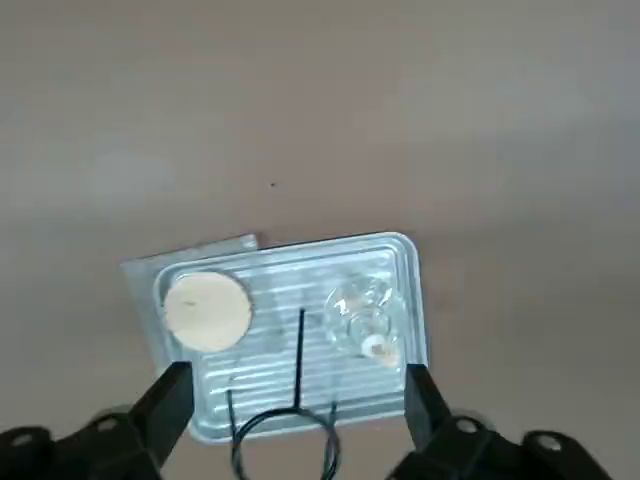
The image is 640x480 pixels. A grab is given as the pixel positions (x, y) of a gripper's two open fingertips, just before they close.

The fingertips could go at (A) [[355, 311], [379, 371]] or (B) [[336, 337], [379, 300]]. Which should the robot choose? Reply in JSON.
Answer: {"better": "A", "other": "misses"}

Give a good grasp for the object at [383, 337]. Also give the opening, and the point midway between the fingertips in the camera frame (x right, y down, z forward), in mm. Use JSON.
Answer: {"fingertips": [[349, 360], [391, 323]], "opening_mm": 58, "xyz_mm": [50, 100, 403]}

